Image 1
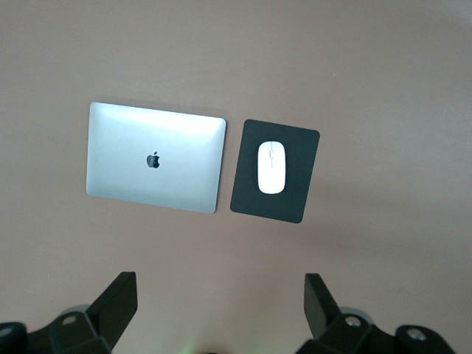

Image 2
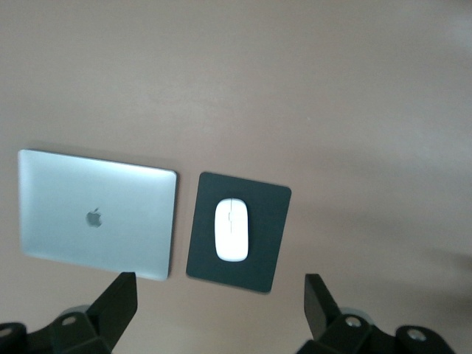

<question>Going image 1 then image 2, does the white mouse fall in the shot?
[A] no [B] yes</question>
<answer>[B]</answer>
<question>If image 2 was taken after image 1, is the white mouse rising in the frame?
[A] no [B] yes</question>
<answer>[A]</answer>
